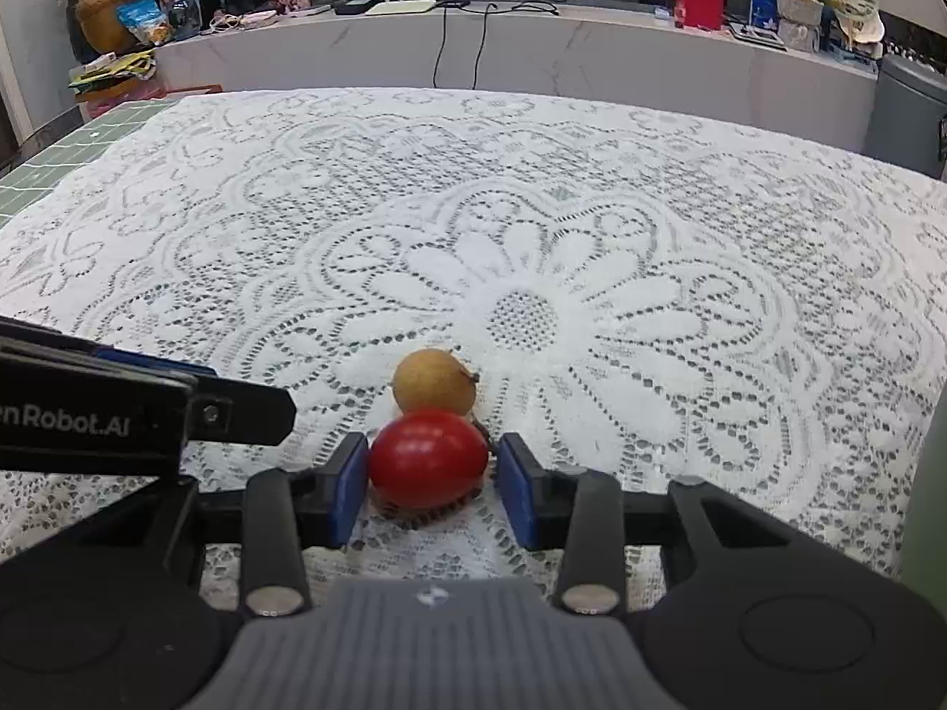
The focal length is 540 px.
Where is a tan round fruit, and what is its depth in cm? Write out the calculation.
Position in the image: (431, 381)
Opposite edges: (392, 379), (476, 384)
Size in pixels = √((476 − 392)² + (384 − 379)²) = 84 px
Physical size ≈ 2.8 cm
Distance = focal length × physical size / size in pixels = 540 × 2.8 / 84 = 18.0 cm
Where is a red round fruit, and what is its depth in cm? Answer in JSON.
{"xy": [426, 455], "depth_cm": 13.3}
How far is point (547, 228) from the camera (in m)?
0.269
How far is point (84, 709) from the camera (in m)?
0.033
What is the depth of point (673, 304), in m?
0.222
